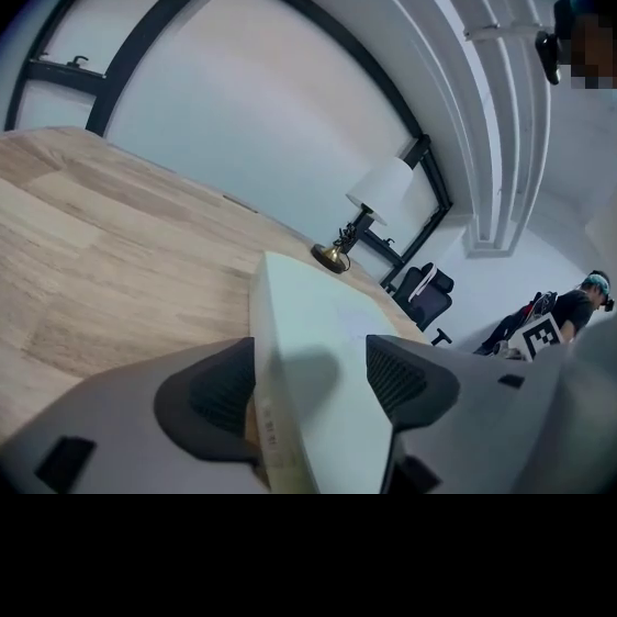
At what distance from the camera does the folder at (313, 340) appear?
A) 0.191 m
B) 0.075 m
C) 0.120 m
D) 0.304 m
C
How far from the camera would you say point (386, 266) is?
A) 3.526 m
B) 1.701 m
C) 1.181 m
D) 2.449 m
B
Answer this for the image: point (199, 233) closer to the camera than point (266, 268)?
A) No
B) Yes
A
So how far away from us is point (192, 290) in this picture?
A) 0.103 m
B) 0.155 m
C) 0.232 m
B
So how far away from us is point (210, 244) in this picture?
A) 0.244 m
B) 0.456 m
A
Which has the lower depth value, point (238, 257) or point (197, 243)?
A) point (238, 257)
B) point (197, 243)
B
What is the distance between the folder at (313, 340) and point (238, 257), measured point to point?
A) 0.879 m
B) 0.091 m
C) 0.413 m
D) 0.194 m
D
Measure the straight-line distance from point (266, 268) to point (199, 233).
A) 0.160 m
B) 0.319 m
A
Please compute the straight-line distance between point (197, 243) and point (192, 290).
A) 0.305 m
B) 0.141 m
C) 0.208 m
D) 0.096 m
D
